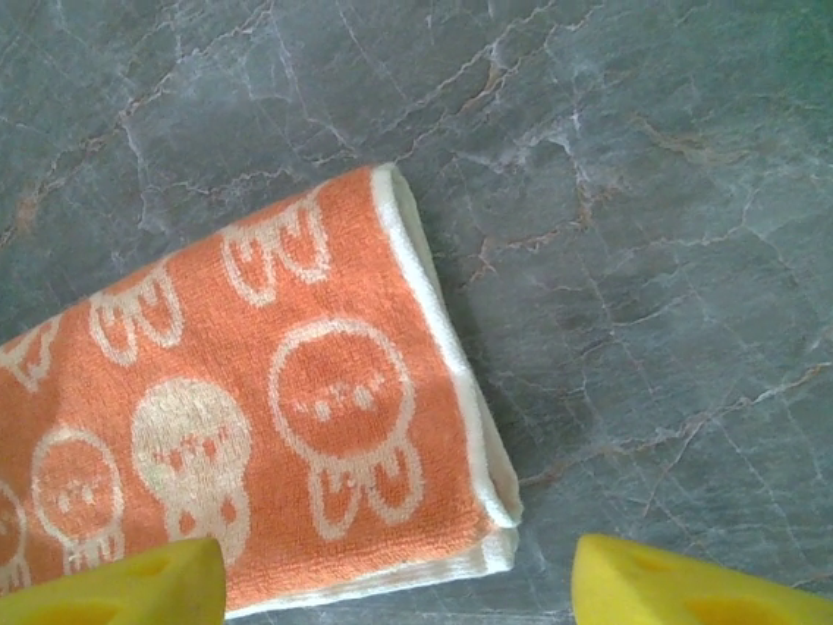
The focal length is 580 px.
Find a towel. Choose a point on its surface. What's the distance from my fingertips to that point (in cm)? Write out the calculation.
Where the fingertips would meet: pixel (398, 563), depth: about 9.3 cm
Towel: pixel (267, 392), depth: about 18.2 cm
Ahead = object depth - fingertip depth = 18.2 - 9.3 = 8.9 cm
Right of the fingertips: about -4.1 cm
Down from the fingertips: about -2.1 cm
Straight-line distance = sqrt(ahead^2 + right^2 + down^2) = sqrt(8.9^2 + (-4.1)^2 + (-2.1)^2) = 10.0 cm
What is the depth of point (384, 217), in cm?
15.9
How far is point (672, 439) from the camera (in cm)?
15.6
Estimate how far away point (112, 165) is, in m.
0.218
